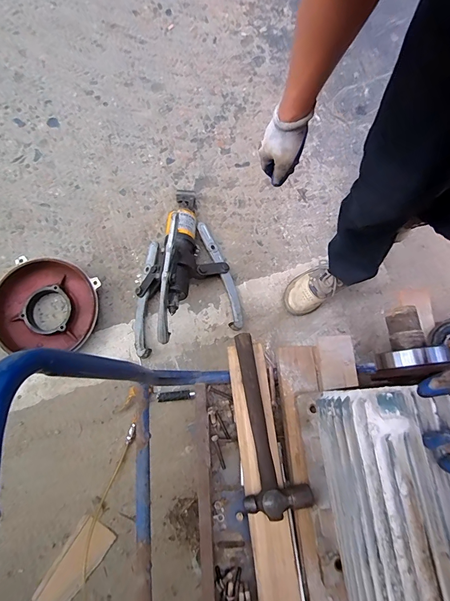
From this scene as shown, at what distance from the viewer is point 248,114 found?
3.948 ft

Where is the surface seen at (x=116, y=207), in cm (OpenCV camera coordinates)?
(-35.9, -30.7, 111.0)

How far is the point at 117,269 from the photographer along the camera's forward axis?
3.499 ft

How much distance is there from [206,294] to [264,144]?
1.957 feet

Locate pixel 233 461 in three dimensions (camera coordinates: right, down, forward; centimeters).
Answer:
(1.9, 35.7, 74.5)

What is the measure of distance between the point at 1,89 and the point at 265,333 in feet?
3.851

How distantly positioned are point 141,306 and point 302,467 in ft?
2.013

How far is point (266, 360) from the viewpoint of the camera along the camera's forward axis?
0.785 m

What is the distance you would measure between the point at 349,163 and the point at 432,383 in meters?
0.996

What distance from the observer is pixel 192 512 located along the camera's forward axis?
911 mm

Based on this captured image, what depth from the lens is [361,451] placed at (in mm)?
464

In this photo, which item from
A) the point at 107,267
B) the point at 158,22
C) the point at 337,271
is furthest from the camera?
the point at 158,22

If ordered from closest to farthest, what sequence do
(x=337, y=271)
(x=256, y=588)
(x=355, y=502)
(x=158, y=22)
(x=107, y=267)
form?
(x=355, y=502)
(x=256, y=588)
(x=337, y=271)
(x=107, y=267)
(x=158, y=22)

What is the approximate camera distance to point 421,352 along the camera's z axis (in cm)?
53.2

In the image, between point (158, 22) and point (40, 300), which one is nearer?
point (40, 300)

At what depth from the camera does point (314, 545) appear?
2.166 ft

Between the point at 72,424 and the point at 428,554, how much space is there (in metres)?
0.853

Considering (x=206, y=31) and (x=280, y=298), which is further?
(x=206, y=31)

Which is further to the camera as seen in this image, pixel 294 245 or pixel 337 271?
pixel 294 245

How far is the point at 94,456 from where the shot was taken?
92.0cm

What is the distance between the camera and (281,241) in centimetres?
115.0

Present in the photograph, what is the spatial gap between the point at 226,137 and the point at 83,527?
1.251 metres

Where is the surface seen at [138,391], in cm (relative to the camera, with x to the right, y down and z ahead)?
(-15.1, 15.9, 58.5)
